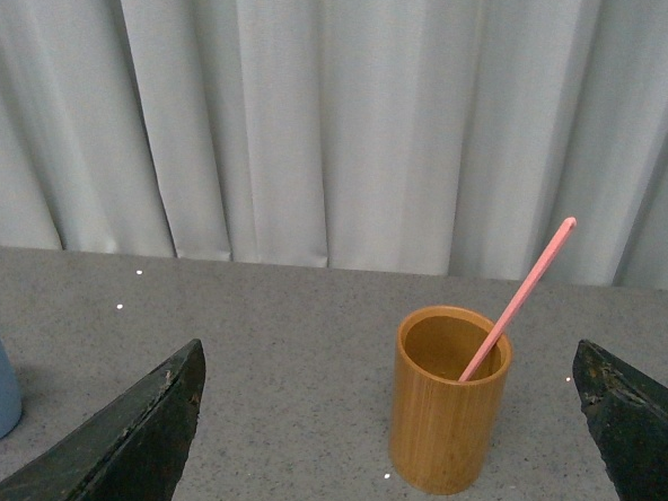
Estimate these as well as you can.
Q1. Need depth of the point at 565,154 from the camera. Tell me briefly.
A1. The point at 565,154 sits about 0.567 m away.

Q2. distance from camera to the point at 287,459? Tell me briefly.
A2. Estimated at 0.386 m.

Q3. Depth reading at the orange-brown wooden holder at 447,398? Tell me briefly.
A3. The orange-brown wooden holder at 447,398 sits about 0.301 m away.

